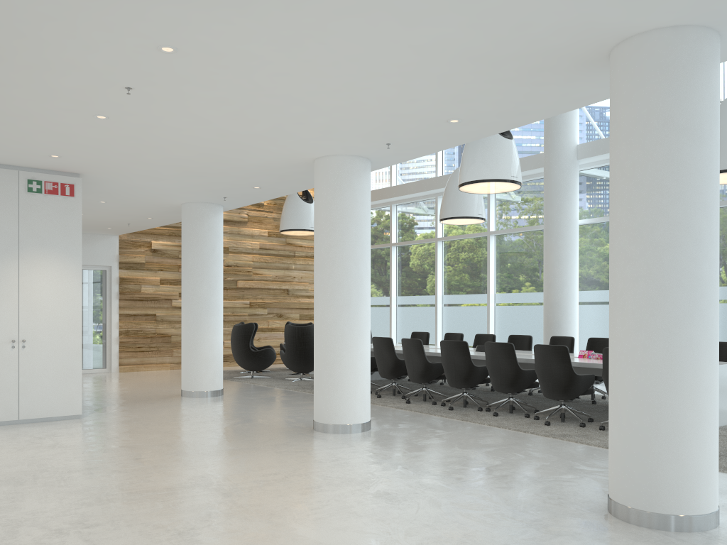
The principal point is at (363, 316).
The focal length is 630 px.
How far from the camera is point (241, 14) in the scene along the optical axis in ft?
12.2

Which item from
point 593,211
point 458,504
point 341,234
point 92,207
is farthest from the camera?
point 593,211

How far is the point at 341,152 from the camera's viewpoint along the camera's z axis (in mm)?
6908

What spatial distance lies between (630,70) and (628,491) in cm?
268

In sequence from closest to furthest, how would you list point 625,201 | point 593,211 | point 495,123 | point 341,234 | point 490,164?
1. point 625,201
2. point 495,123
3. point 341,234
4. point 490,164
5. point 593,211

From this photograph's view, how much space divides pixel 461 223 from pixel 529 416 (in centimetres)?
514

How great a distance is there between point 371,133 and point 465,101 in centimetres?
121

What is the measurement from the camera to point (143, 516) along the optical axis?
414cm

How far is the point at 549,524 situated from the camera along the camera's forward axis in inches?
157

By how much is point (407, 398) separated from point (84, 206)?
619 centimetres

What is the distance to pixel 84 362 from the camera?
13.9 metres

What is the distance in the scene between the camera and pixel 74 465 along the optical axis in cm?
550

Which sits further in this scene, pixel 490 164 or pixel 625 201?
pixel 490 164

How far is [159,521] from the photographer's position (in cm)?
404

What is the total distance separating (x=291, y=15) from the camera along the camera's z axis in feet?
12.3

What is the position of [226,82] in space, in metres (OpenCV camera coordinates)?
(-1.04, -1.79, 4.81)

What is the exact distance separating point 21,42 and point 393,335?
514 inches

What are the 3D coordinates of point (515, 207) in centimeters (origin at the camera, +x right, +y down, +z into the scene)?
(334, -239, 1387)

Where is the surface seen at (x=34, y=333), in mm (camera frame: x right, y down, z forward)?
(-3998, 216, 7649)

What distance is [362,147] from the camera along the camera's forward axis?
6699mm

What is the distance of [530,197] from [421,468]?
9.49 meters

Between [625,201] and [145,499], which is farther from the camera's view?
[145,499]

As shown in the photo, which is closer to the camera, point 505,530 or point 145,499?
point 505,530
